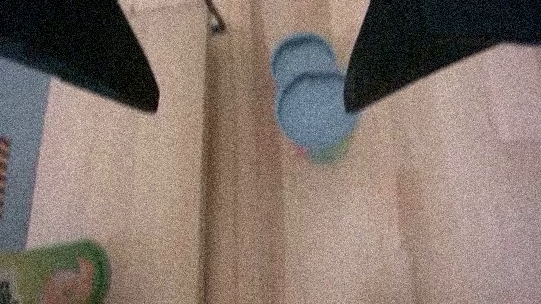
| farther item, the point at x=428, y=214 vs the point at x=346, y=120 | The point at x=428, y=214 |
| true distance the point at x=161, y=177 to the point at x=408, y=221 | 24 cm |
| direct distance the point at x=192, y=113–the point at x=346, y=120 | 17 cm |
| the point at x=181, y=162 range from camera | 28 cm |
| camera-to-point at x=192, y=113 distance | 29 cm |
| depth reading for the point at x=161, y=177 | 28 cm |
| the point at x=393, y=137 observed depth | 27 cm |
